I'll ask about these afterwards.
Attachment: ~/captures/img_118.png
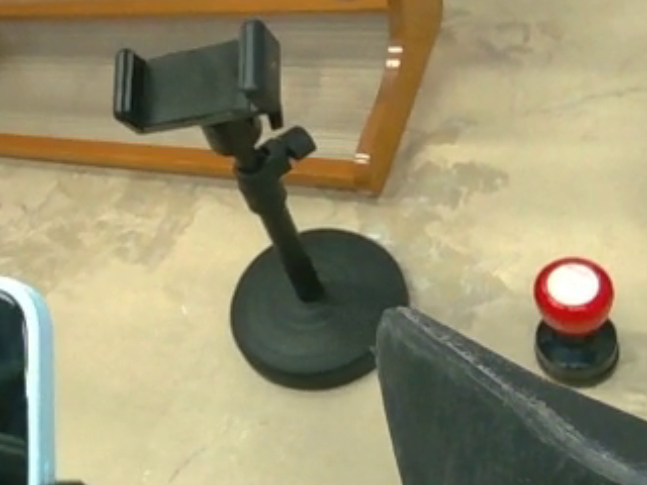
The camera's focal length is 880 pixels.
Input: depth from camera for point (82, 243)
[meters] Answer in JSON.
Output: {"result_m": 0.655}
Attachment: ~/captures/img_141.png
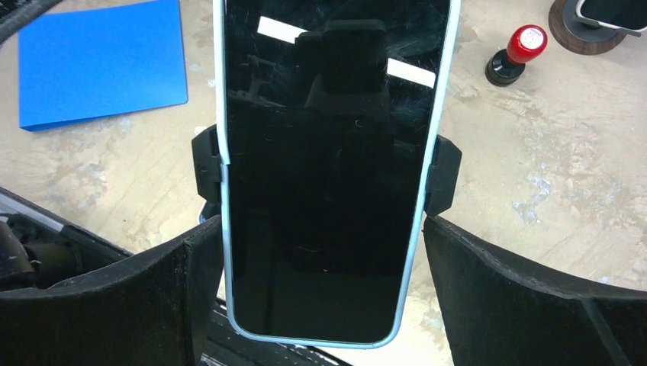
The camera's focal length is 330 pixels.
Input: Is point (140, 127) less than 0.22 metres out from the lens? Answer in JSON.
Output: {"result": false}
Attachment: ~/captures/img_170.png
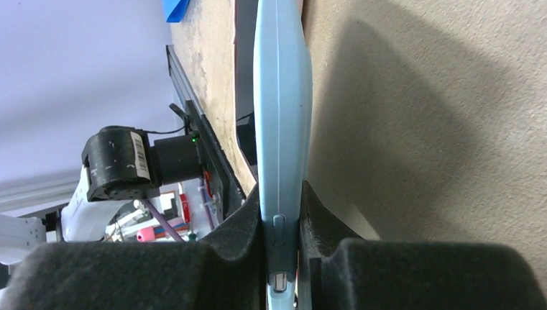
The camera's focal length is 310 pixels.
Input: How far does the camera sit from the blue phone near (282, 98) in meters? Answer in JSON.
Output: {"result_m": 0.072}
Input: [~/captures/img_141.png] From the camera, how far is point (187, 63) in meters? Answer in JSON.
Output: {"result_m": 0.451}
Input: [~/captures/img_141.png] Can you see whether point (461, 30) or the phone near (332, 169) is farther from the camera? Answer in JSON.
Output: {"result": "point (461, 30)"}
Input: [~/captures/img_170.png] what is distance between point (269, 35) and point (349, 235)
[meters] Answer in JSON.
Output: {"result_m": 0.055}
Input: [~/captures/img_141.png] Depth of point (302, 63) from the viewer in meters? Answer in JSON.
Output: {"result_m": 0.107}
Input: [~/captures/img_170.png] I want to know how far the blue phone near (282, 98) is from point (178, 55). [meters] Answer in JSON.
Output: {"result_m": 0.536}
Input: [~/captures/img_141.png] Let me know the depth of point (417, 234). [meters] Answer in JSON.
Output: {"result_m": 0.126}
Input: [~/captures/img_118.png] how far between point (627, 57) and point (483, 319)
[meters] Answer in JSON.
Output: {"result_m": 0.220}
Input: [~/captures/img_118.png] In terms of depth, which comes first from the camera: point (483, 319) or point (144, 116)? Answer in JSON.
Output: {"result": "point (144, 116)"}
